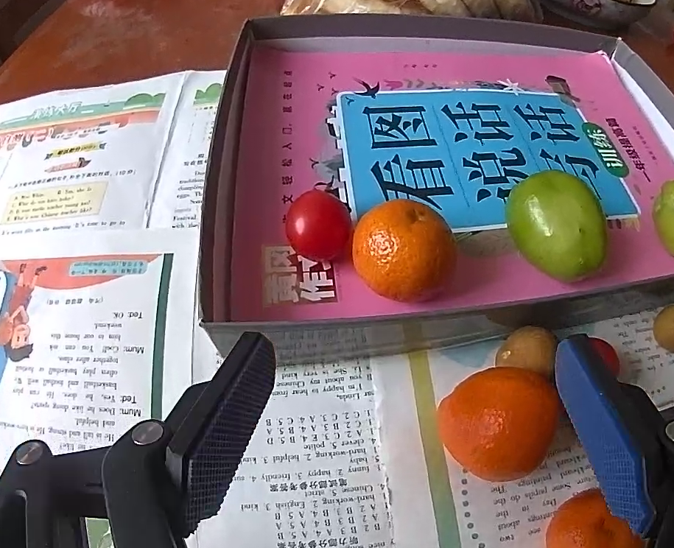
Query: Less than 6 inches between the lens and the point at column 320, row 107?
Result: no
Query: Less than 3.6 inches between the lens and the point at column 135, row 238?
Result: no
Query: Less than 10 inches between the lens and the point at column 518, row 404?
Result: yes
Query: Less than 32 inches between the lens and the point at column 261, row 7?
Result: yes
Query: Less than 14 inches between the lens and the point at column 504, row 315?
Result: yes
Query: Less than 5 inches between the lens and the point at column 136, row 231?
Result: no
